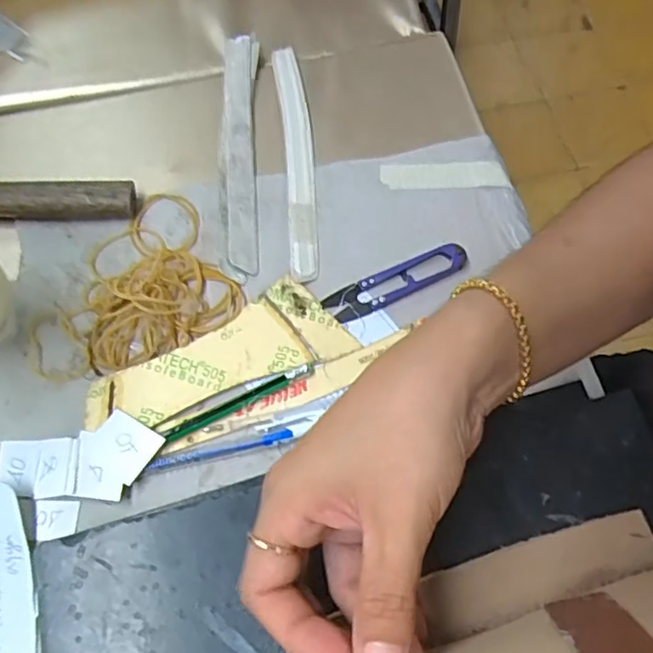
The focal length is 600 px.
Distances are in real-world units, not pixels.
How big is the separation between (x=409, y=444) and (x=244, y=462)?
6.36 inches

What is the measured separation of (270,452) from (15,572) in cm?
14.5

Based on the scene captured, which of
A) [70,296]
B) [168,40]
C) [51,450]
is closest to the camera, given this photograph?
[51,450]

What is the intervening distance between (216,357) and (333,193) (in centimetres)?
13.8

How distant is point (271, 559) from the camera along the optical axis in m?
0.216

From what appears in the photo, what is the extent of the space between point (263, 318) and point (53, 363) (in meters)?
0.127

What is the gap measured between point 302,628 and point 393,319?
204mm

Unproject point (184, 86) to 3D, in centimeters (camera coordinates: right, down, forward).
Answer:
(-10.4, -17.7, 44.3)

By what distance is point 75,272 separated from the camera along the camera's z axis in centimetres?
38.0

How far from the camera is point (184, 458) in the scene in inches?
13.37

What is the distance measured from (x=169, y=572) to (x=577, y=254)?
0.754 ft

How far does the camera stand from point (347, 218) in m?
0.398

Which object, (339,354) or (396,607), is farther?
(339,354)

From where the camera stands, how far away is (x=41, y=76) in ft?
1.503

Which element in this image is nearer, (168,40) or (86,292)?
(86,292)

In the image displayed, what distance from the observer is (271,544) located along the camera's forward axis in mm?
217

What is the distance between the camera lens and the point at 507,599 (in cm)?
26.8

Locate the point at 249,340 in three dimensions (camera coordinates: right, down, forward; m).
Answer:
(-0.046, 0.008, 0.363)

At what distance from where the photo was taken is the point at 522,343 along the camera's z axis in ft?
0.776

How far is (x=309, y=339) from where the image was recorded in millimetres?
366

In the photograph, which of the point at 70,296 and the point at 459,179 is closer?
the point at 70,296

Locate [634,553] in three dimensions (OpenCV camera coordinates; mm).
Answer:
(140, 103, 273)

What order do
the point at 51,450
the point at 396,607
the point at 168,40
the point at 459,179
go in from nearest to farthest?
the point at 396,607 → the point at 51,450 → the point at 459,179 → the point at 168,40
